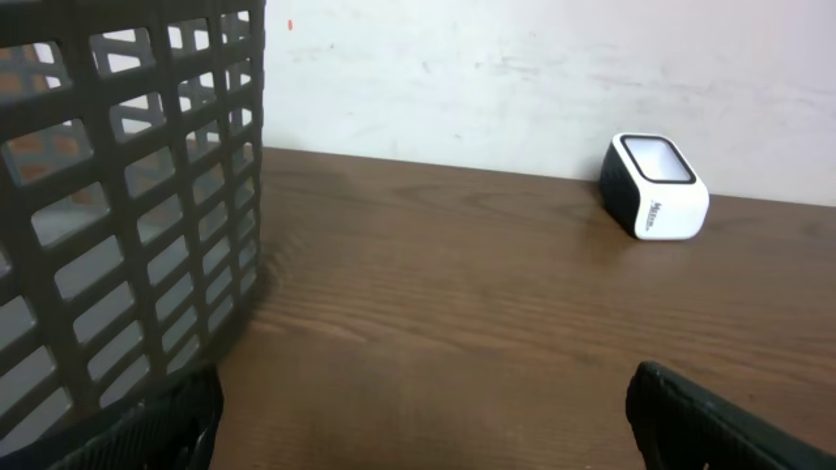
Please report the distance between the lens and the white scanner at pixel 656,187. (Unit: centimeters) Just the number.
45.7

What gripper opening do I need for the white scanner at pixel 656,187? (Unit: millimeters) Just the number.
119

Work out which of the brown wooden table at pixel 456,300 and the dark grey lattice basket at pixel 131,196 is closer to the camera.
dark grey lattice basket

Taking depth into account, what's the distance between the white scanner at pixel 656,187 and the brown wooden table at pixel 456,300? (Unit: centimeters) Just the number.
26.5

